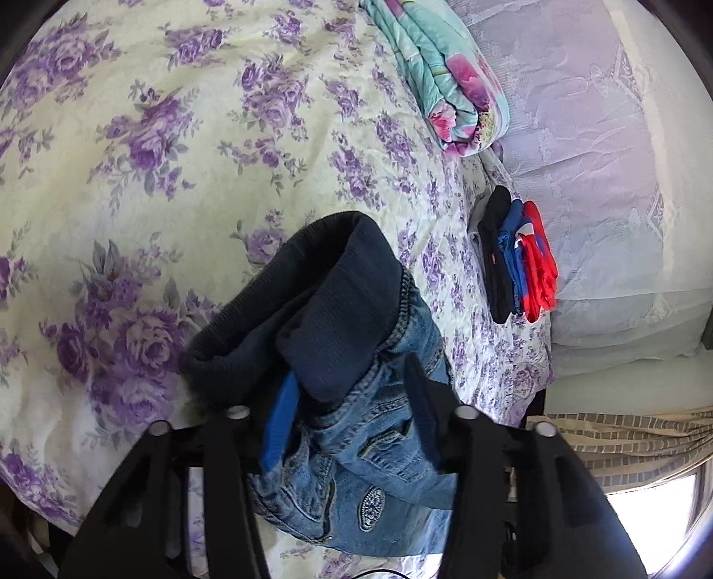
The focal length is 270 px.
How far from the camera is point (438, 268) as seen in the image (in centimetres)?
34.5

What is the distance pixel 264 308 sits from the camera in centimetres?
11.8

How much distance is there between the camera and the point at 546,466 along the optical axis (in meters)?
0.048

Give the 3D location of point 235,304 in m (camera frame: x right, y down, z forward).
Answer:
(-0.051, 0.005, 0.111)

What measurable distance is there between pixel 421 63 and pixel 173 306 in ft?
1.457

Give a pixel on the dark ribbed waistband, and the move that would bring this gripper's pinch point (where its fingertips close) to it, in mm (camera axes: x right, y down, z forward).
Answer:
(308, 307), offset (-17, -29, -26)

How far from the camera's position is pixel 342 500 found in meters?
0.156

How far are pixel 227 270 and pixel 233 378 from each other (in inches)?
1.93

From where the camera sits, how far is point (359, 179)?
8.02 inches

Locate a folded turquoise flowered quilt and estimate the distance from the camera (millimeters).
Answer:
[446,89], 311 millimeters

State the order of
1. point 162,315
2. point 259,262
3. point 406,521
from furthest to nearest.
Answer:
point 406,521
point 259,262
point 162,315

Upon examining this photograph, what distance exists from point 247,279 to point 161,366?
57mm

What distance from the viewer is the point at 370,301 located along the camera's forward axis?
0.120m

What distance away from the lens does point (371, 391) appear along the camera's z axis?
0.124 meters

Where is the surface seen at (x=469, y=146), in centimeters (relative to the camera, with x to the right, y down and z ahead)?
(18.0, -22.7, 35.3)

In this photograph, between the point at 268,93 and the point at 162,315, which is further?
the point at 268,93

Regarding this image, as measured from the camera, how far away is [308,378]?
10.2 cm

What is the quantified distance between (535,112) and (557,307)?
2.191 feet

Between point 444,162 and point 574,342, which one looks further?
point 574,342

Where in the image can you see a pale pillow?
[624,214]

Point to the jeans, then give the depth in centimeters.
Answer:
(357, 428), 12.7 centimeters

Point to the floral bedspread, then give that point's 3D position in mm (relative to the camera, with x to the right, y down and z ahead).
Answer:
(147, 147), at (-85, -61, 78)
